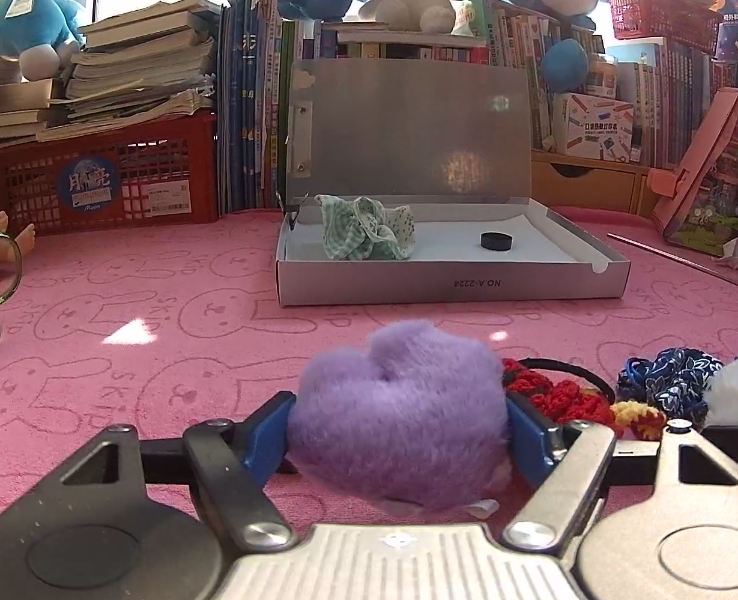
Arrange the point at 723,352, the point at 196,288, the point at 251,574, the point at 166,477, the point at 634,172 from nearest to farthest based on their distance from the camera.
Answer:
the point at 251,574
the point at 166,477
the point at 723,352
the point at 196,288
the point at 634,172

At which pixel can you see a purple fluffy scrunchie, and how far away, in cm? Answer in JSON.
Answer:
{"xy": [395, 399], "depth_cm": 12.2}

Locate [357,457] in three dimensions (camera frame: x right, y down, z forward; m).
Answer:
(-0.003, 0.042, 0.115)

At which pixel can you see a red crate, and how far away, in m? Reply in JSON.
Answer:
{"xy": [101, 183], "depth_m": 0.514}

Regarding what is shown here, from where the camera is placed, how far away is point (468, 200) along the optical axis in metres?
0.537

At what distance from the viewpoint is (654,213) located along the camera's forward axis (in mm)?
580

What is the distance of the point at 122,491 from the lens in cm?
6.6

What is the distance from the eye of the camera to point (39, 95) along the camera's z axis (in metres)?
0.426

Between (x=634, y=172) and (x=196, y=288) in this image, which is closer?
(x=196, y=288)

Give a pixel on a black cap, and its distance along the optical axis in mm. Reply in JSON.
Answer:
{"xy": [497, 241], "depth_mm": 450}

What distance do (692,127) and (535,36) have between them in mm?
333

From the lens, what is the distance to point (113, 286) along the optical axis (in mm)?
360

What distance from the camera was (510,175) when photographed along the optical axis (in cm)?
54.7

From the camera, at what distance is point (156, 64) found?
45.8 centimetres

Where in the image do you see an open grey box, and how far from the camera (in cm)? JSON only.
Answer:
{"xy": [449, 285], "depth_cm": 33.4}

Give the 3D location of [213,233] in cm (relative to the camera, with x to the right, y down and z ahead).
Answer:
(-18.3, -7.7, 50.1)

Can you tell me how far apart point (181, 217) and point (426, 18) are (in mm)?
426

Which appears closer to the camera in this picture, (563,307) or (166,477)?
(166,477)

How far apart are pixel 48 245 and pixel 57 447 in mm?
423

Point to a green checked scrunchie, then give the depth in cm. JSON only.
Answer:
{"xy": [368, 228], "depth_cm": 37.3}

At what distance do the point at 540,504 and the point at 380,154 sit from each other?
523 mm

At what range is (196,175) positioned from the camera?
52.3 centimetres
